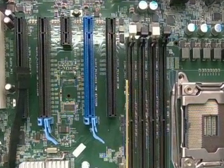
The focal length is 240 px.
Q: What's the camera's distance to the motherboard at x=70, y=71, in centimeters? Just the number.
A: 22.1
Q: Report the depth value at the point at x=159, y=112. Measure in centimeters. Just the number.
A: 22.2
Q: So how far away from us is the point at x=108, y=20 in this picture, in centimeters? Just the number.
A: 21.9
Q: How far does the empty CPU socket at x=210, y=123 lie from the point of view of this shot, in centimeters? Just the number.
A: 22.5
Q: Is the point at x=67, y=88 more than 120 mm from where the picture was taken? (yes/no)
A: Yes
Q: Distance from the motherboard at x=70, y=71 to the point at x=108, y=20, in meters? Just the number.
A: 0.058
